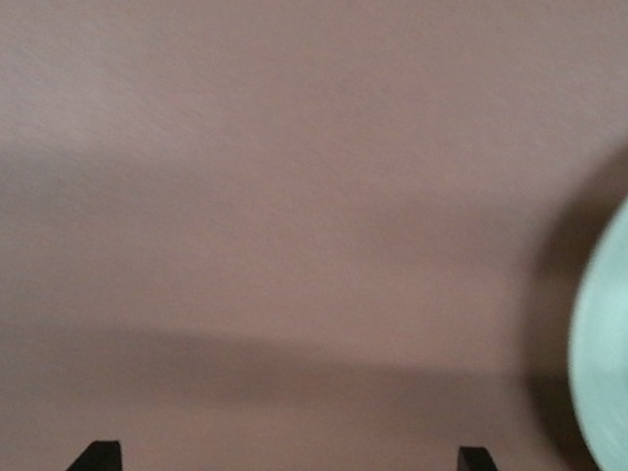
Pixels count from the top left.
Query: What's the camera depth reading for pixel (276,198)?
(1) 28 millimetres (2) 57 millimetres (3) 119 millimetres (4) 247 millimetres
Result: (4) 247 millimetres
Query: depth of pixel (103,201)
(1) 251 millimetres (2) 131 millimetres
Result: (1) 251 millimetres
Query: Let me know the depth of pixel (410,134).
(1) 240 millimetres (2) 417 millimetres (3) 138 millimetres (4) 80 millimetres
Result: (1) 240 millimetres
